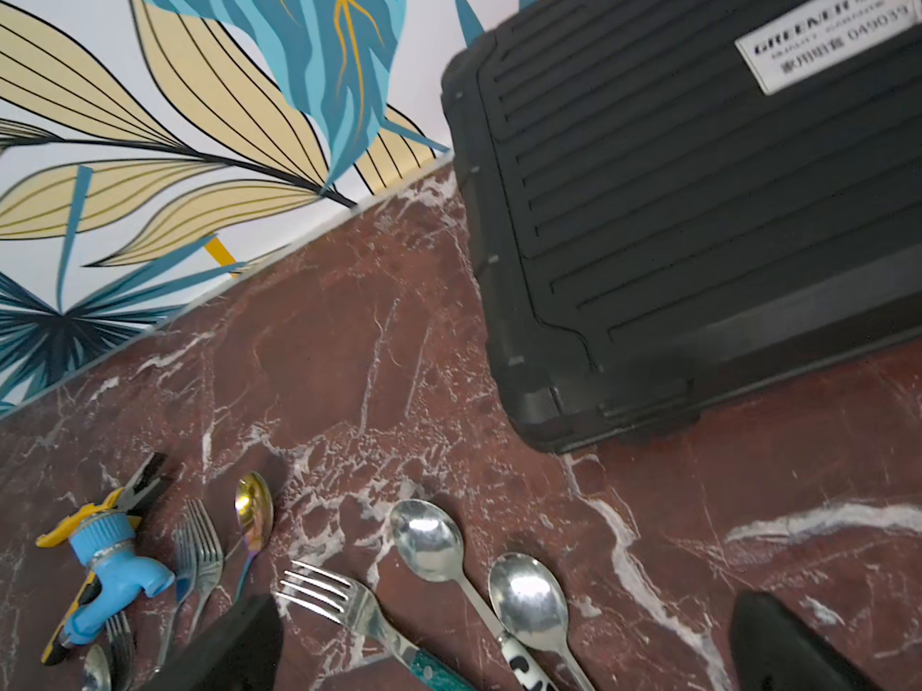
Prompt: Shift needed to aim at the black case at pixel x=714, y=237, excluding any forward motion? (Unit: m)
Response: right: 0.093 m and up: 0.031 m

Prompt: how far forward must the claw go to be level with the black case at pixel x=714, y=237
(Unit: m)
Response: 0.148 m

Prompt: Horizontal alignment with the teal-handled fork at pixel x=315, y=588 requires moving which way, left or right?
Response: left

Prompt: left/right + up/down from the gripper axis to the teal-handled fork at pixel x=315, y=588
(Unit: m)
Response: left: 0.130 m and down: 0.202 m

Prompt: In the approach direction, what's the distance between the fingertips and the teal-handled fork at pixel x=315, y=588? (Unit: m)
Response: 0.162 m

